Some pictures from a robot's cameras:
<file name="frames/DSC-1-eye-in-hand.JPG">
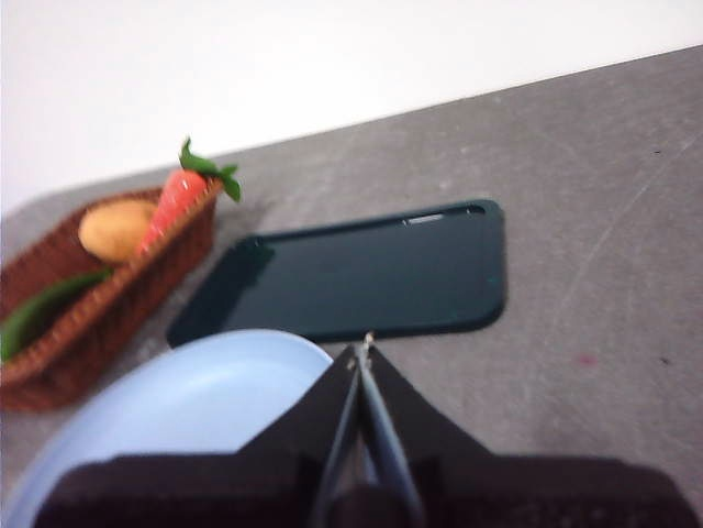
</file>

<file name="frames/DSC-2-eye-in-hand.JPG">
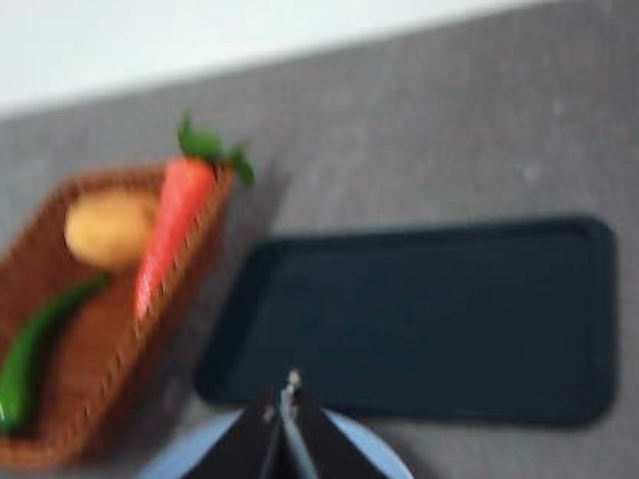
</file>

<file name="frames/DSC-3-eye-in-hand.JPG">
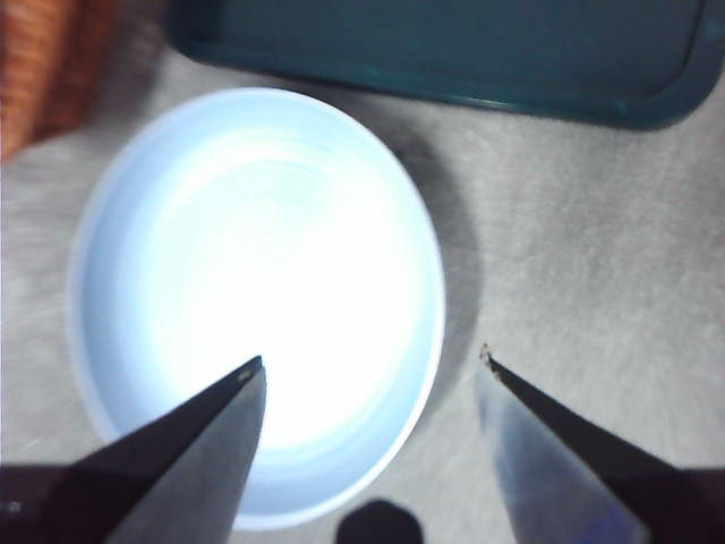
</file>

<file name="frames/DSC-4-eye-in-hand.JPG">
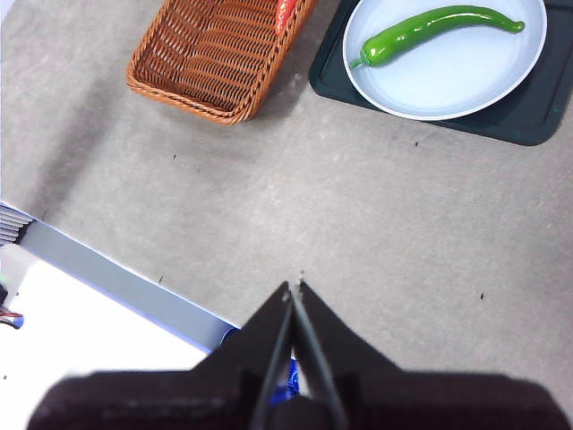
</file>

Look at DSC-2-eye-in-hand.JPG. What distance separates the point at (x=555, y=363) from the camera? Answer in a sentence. The point at (x=555, y=363) has a depth from the camera of 39.9 centimetres.
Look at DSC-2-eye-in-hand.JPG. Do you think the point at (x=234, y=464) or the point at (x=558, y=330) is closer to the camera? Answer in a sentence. Of the two, the point at (x=234, y=464) and the point at (x=558, y=330), the one nearest the camera is the point at (x=234, y=464).
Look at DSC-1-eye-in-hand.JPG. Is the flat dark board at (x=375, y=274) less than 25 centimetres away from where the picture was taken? no
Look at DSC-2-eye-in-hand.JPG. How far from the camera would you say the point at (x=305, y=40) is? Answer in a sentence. The point at (x=305, y=40) lies at roughly 80.2 centimetres from the camera.
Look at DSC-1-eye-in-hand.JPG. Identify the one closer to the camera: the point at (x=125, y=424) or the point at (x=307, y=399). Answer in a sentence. Measured from the camera, the closer of the point at (x=125, y=424) and the point at (x=307, y=399) is the point at (x=307, y=399).
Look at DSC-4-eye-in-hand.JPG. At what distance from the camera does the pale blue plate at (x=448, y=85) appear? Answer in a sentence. Measured from the camera, the pale blue plate at (x=448, y=85) is 42.7 centimetres away.
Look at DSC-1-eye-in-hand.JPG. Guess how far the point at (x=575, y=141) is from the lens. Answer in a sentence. Seen from the camera, the point at (x=575, y=141) lies at a depth of 49.6 centimetres.
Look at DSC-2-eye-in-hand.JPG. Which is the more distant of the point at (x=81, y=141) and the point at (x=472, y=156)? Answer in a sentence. Of the point at (x=81, y=141) and the point at (x=472, y=156), the more distant from the viewpoint is the point at (x=81, y=141).
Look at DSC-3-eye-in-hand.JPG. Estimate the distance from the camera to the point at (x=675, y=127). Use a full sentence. The distance from the camera to the point at (x=675, y=127) comes out to 20.3 centimetres.
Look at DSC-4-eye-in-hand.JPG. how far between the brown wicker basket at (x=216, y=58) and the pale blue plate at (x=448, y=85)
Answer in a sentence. The 3D distance between the brown wicker basket at (x=216, y=58) and the pale blue plate at (x=448, y=85) comes to 29.1 centimetres.
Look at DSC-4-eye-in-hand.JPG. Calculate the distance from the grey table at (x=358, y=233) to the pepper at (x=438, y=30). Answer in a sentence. Going straight from the grey table at (x=358, y=233) to the pepper at (x=438, y=30) covers 23.1 centimetres.
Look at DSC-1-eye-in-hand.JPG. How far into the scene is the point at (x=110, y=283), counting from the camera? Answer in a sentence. Relative to the camera, the point at (x=110, y=283) sits at a depth of 38.2 centimetres.
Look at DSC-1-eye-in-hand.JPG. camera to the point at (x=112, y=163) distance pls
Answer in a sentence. The camera sees the point at (x=112, y=163) at a depth of 89.3 centimetres.
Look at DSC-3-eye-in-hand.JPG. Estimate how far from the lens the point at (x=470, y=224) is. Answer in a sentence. In camera coordinates, the point at (x=470, y=224) has a depth of 22.9 centimetres.
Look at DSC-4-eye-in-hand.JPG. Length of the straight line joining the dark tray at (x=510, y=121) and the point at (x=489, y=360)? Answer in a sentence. Taking depth into account, the dark tray at (x=510, y=121) and the point at (x=489, y=360) are 22.8 centimetres apart.
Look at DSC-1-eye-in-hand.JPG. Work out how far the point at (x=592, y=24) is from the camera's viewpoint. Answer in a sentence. The z-distance from the camera to the point at (x=592, y=24) is 63.2 centimetres.
